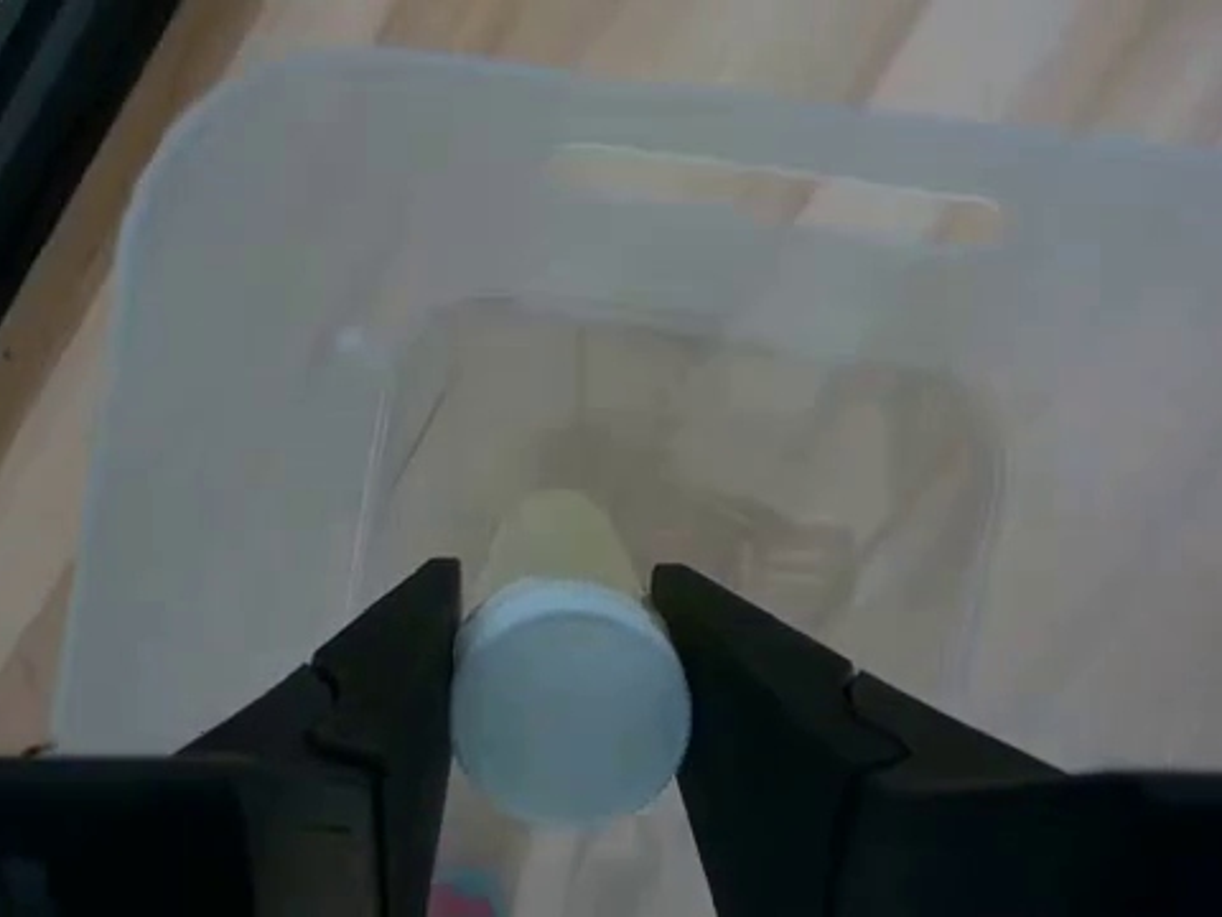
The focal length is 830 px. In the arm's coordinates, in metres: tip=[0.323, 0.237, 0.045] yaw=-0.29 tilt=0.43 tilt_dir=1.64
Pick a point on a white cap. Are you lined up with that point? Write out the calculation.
White cap: pixel (551, 701)
Spot straight below the gripper: (571, 609)
Error right in the image ≈ 0.000 m
Error up in the image ≈ -0.006 m
Image right, in the arm's axes = (cos(yaw), sin(yaw)) = (cos(-0.29), sin(-0.29)) = (0.958, -0.286)
Image up, in the arm's axes = (-sin(yaw), cos(yaw)) = (0.286, 0.958)
Move = error right · image right + error up · image up = 0.000 · (0.958, -0.286) + (-0.006) · (0.286, 0.958) = (-0.002, -0.006) m
Target = tip + move = (0.323, 0.237) + (-0.002, -0.006) = (0.321, 0.231) m
Length of the move = √((-0.002)² + (-0.006)²) = 0.006 m
Lined up (within 0.02 m)? 0.006 < 0.02, so yes
